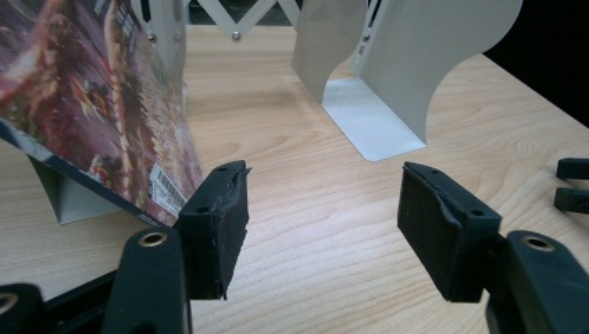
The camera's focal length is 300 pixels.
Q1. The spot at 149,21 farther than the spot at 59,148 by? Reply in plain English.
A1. 14.7 centimetres.

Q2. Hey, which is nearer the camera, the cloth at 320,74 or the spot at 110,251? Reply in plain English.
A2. I'd need a view that shows the cloth, and this one doesn't.

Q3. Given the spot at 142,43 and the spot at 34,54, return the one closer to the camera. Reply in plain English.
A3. Should be the spot at 34,54.

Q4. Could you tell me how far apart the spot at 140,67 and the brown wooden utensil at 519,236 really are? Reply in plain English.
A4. This photo doesn't show any brown wooden utensil.

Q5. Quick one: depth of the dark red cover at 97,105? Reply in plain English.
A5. It's about 14.8 centimetres away.

